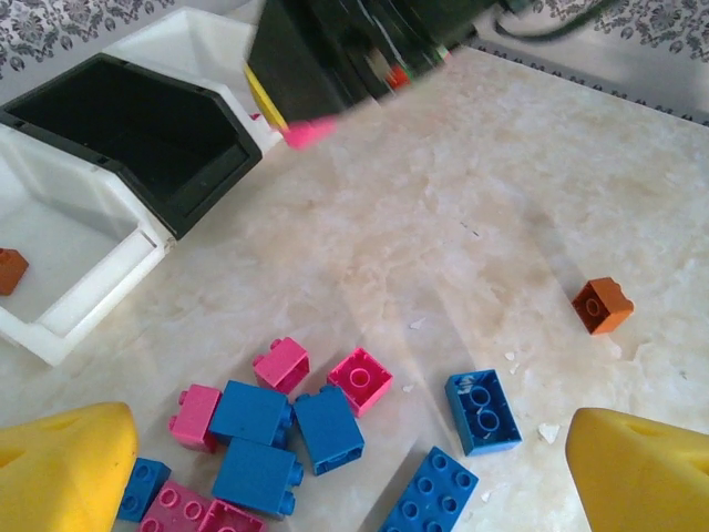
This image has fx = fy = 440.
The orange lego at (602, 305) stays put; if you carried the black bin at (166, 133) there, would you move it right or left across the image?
right
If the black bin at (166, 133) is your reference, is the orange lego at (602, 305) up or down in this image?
down
